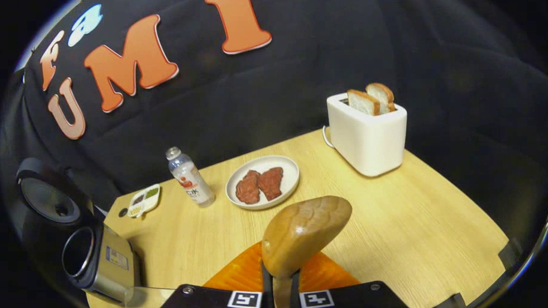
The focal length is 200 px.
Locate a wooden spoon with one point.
304,232

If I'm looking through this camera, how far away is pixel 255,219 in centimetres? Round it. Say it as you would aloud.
Forty-one centimetres.

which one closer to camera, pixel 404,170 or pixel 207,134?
Pixel 404,170.

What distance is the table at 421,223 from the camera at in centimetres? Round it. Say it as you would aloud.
Twenty-six centimetres.

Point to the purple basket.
Can't see any purple basket.

